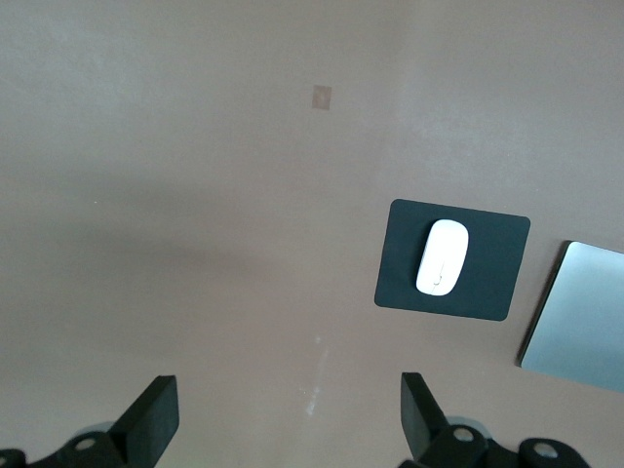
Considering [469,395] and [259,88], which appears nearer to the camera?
[259,88]

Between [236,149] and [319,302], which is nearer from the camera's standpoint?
[236,149]

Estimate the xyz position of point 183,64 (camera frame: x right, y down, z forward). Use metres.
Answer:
(-0.173, -0.228, 0.494)

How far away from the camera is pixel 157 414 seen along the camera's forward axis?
0.131 metres

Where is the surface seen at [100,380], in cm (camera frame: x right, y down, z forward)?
(-33.6, 22.3, 58.7)

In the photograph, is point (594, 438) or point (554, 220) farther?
point (594, 438)

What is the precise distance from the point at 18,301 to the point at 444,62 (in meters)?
0.699

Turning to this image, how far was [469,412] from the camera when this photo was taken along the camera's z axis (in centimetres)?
60.9

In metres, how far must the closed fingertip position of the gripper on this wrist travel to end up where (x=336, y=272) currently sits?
0.395

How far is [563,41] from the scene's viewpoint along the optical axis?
19.51 inches

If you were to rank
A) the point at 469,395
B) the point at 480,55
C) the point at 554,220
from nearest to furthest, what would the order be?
the point at 480,55
the point at 554,220
the point at 469,395

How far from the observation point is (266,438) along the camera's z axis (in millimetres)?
614

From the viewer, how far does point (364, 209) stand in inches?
21.18

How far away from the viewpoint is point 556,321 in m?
0.571

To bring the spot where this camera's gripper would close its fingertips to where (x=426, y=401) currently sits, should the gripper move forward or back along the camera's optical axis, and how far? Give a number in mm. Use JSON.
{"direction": "back", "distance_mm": 40}

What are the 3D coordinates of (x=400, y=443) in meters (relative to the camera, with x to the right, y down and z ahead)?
(0.141, 0.338, 0.620)

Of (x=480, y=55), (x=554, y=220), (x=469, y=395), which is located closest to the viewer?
(x=480, y=55)

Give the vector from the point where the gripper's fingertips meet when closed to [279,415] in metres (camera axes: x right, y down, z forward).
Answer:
(-0.047, 0.224, 0.441)

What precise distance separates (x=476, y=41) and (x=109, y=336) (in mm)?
671

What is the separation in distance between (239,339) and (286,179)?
0.253 metres

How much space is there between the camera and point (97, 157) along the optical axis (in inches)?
20.35

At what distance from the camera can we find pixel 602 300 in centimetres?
56.6

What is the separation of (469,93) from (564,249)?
27.0 cm

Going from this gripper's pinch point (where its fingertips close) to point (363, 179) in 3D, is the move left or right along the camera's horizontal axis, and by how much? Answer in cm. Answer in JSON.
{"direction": "right", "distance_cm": 7.8}

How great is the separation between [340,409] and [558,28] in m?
0.628

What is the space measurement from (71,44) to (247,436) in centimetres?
62.4

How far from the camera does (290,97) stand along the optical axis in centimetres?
50.5
